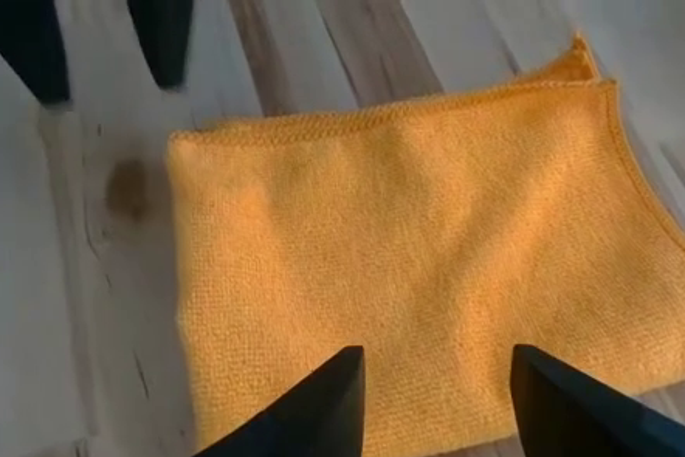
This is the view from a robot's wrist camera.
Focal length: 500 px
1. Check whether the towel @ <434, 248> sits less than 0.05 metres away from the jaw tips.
no
